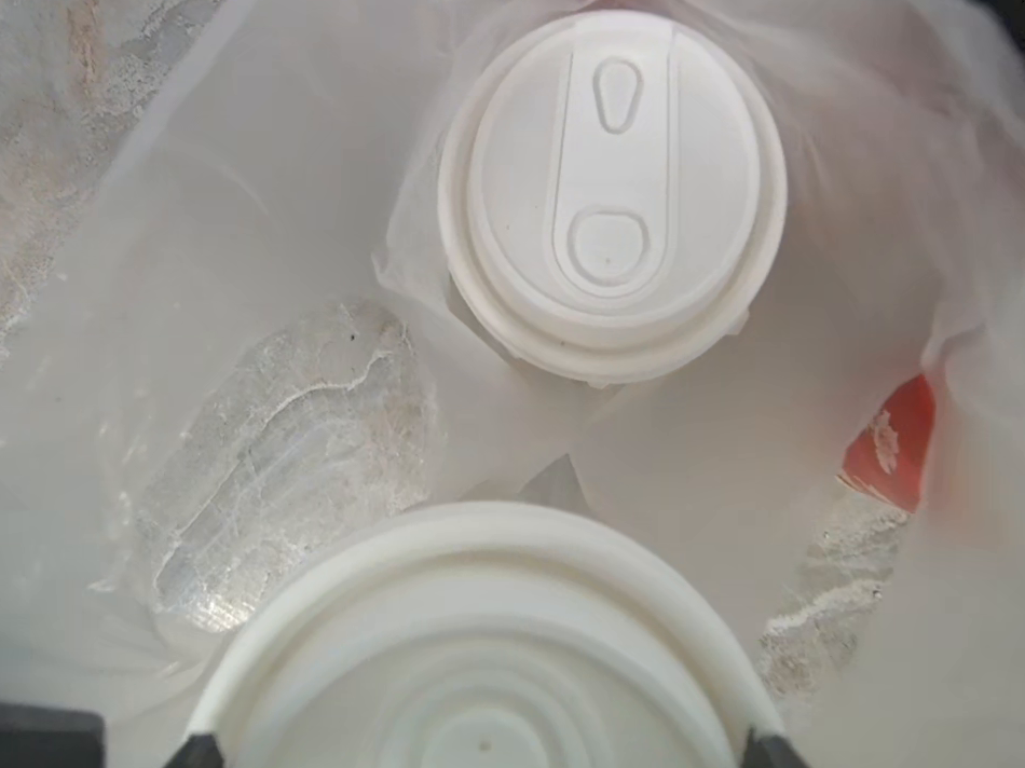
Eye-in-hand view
the white lid at (x=609, y=150) width across (centimetres) = 8.9
the white lid at (x=609, y=150) z-depth (centimetres) = 18.1
